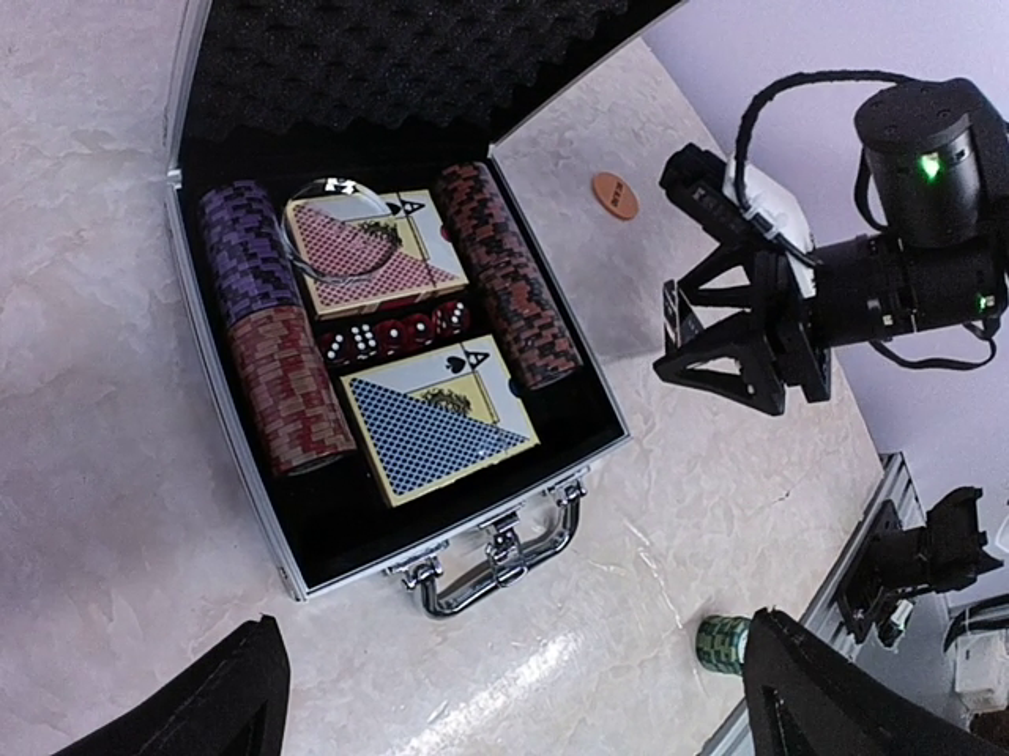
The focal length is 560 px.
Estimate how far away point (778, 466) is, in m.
0.448
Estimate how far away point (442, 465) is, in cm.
25.9
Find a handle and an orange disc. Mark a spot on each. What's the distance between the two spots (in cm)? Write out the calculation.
Handle: pixel (513, 558), depth ≈ 27.2 cm
Orange disc: pixel (615, 196), depth ≈ 45.5 cm
Difference across the image ≈ 26.3 cm
Depth difference = 45.5 - 27.2 = 18.3 cm
Distance = sqrt(difference across the image^2 + depth difference^2) = sqrt(26.3^2 + 18.3^2) = 32.0 cm
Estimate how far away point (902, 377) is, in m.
0.604
